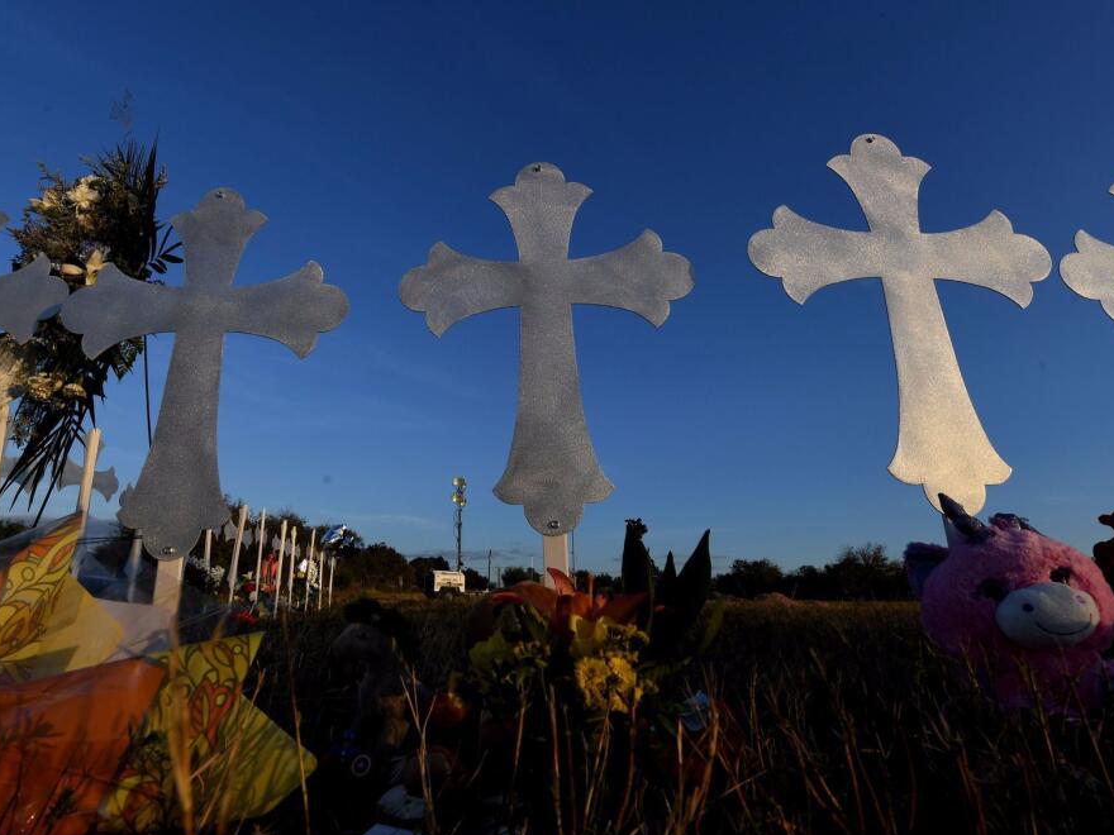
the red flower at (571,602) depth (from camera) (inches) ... 40.2
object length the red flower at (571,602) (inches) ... 7.1
